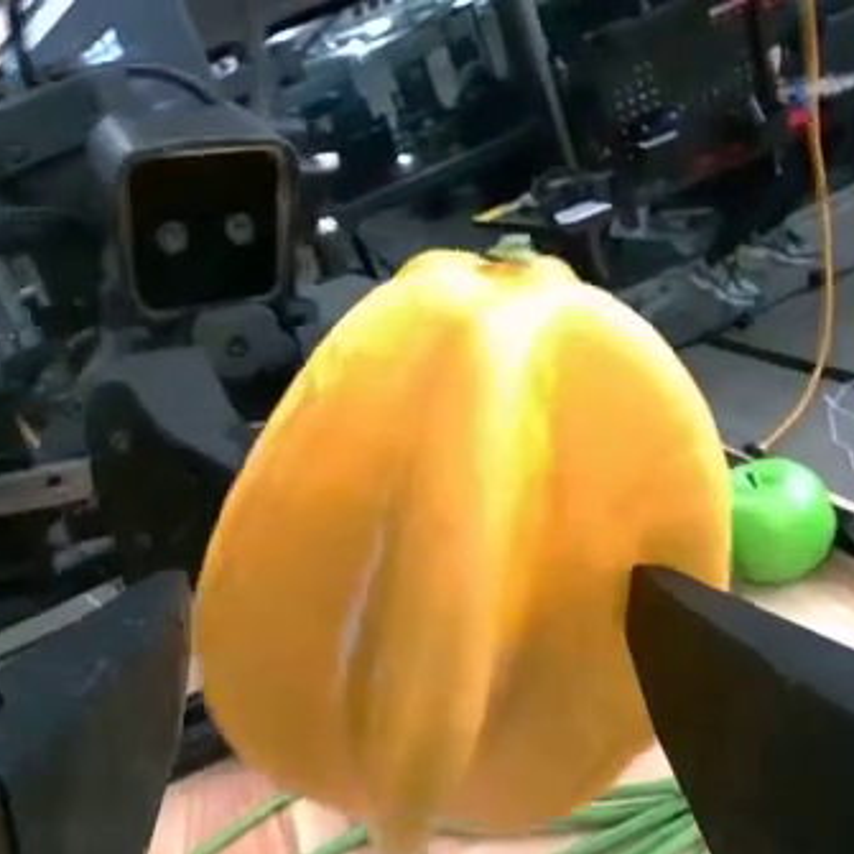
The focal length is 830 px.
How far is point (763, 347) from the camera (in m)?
2.975
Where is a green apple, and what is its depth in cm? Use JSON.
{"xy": [781, 495], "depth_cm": 52.7}
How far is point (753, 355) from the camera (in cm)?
296.4
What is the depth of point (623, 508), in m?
0.105
